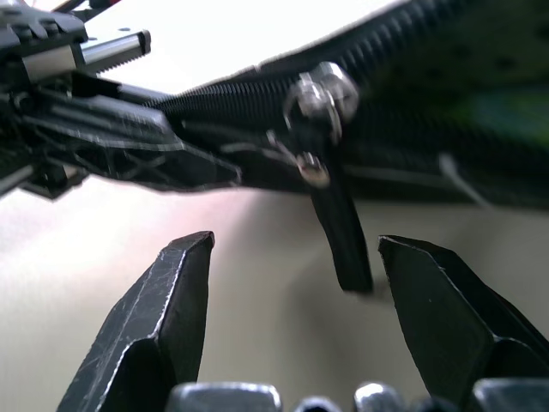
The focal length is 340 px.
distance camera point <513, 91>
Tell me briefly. Approximately 7.0 centimetres.
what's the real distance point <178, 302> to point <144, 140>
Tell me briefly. 5.0 centimetres or so.
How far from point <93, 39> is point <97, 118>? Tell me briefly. Approximately 4.6 centimetres.
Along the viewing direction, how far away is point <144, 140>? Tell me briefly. It's about 9.5 centimetres away.
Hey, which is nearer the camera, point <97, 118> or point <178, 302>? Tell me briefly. Point <178, 302> is nearer the lens.
